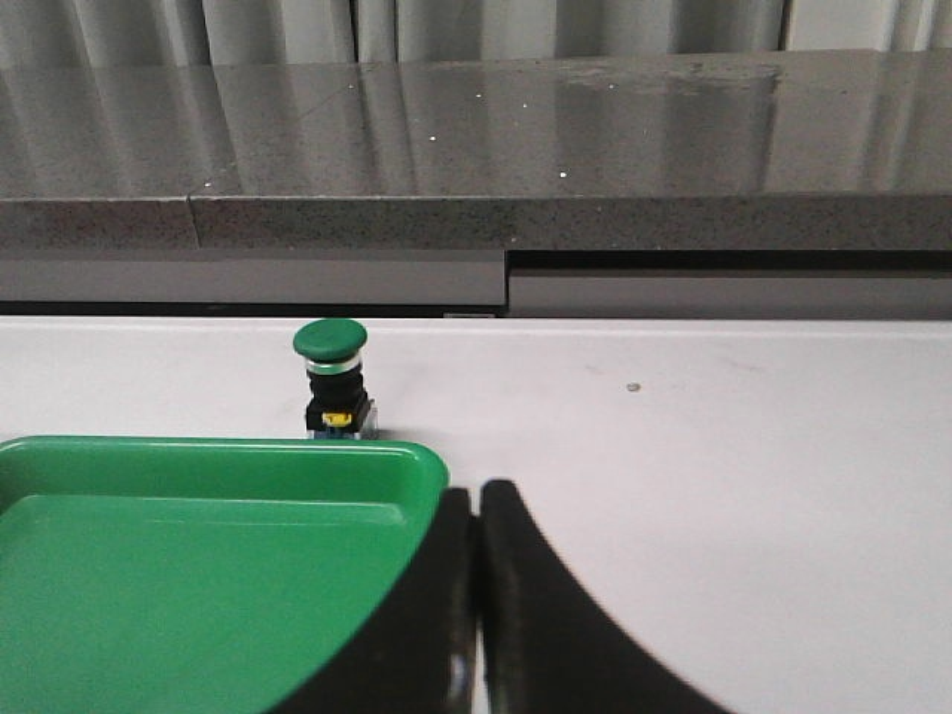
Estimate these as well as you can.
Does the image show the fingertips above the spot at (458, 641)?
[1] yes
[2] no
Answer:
[1]
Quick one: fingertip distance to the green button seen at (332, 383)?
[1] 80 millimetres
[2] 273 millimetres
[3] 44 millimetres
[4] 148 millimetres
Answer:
[2]
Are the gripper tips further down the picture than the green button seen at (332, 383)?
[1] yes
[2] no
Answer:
[1]
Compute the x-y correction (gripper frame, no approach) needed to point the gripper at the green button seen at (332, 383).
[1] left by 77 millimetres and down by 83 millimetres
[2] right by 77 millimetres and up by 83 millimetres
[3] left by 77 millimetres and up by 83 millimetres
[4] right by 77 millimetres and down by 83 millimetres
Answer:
[1]
